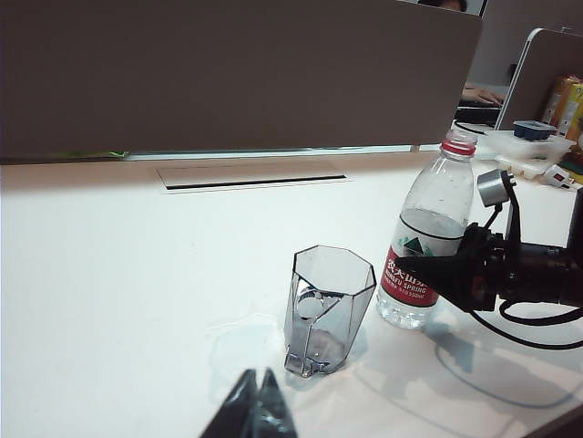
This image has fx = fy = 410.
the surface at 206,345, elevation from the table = 0 millimetres
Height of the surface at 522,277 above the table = 125 millimetres
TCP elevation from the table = 243 millimetres
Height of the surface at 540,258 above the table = 142 millimetres
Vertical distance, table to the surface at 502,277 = 118 millimetres
